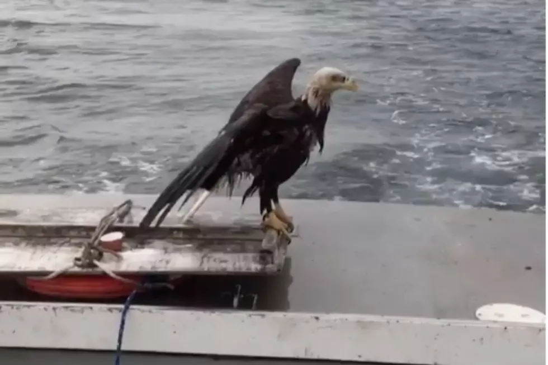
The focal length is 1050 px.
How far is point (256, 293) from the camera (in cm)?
339.6
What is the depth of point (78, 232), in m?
3.591
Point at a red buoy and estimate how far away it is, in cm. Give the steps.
Position in the image: (83, 286)
Opposite edges: (23, 284), (135, 287)
Size in the image = √((135 - 23)² + (287 - 284)²) = 112 px
Real size ≈ 35.0 cm
Depth = focal length · real size / size in the image = 1050 · 35.0 / 112 = 328.1 cm
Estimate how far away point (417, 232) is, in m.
3.966
